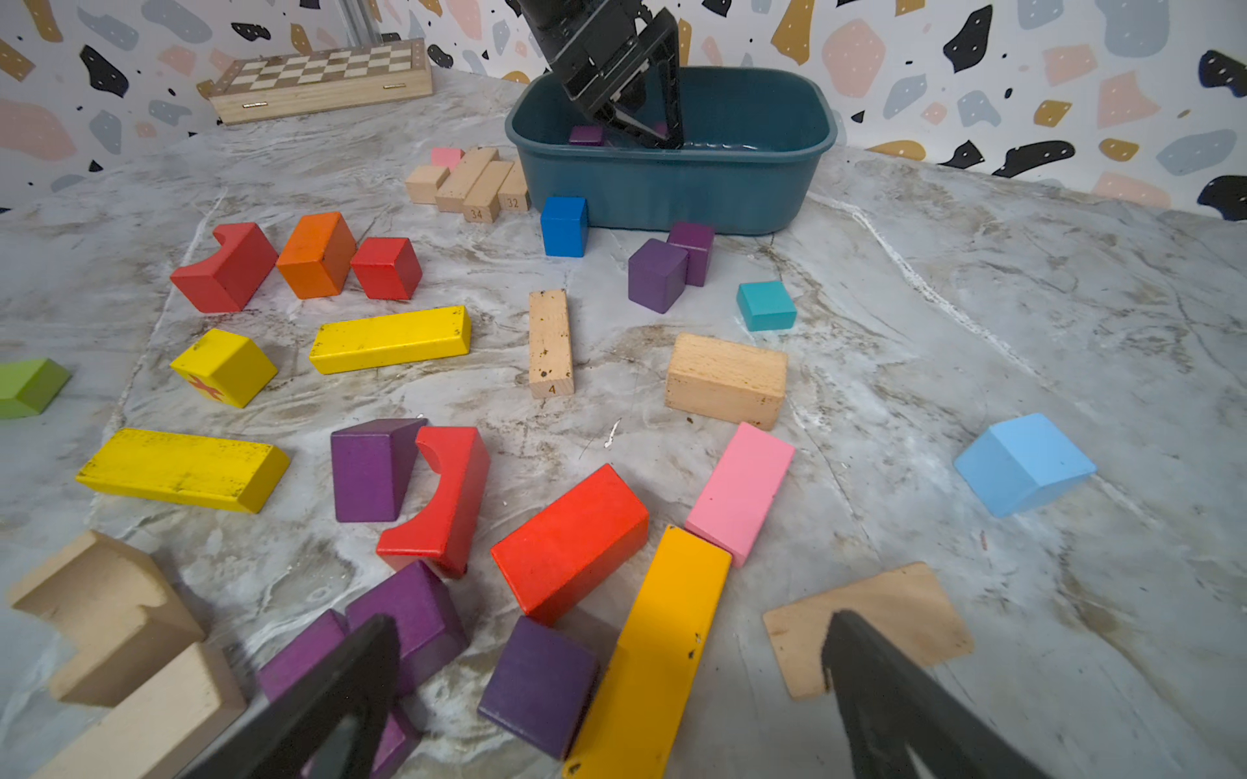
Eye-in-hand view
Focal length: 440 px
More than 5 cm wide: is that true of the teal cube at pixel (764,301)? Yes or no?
no
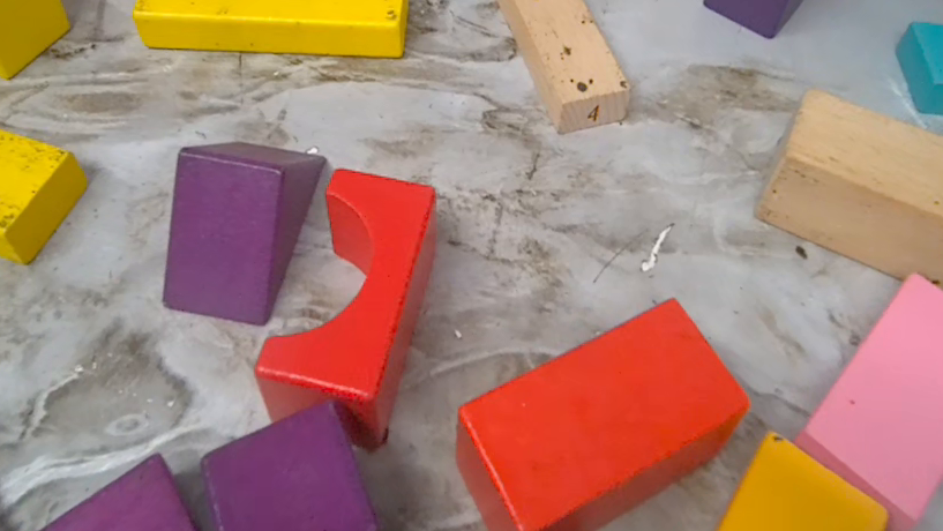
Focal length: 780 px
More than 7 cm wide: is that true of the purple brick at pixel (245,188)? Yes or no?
no
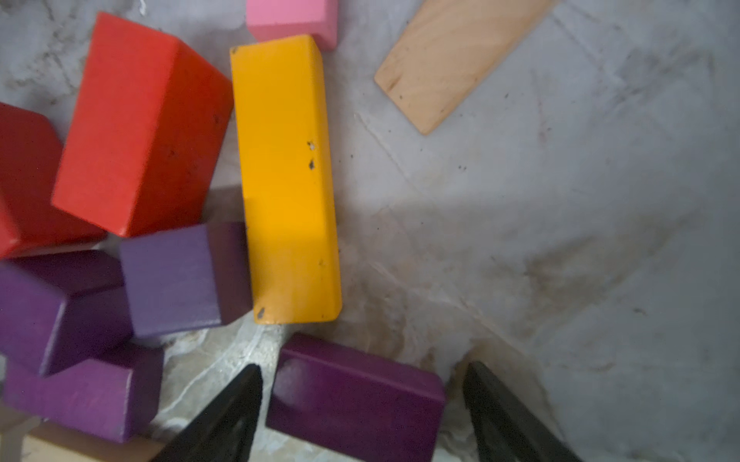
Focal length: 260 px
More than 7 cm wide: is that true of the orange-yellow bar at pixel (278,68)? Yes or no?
no
